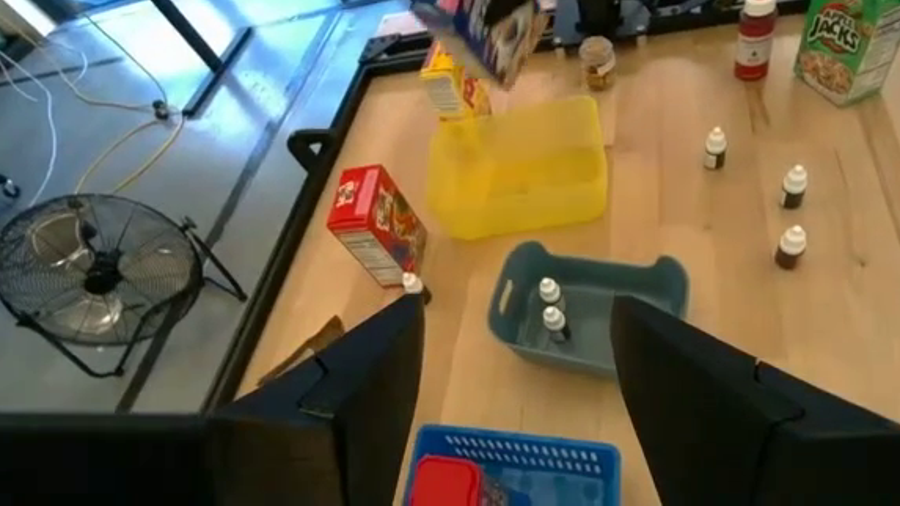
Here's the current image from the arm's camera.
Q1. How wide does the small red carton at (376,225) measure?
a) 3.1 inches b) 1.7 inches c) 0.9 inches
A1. a

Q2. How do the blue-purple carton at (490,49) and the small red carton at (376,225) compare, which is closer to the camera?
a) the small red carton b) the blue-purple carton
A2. b

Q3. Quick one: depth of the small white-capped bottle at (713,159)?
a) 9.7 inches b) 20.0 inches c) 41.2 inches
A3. b

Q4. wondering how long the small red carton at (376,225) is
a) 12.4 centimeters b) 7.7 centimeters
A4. a

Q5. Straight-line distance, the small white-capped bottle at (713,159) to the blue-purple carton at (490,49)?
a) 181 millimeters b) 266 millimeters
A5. b

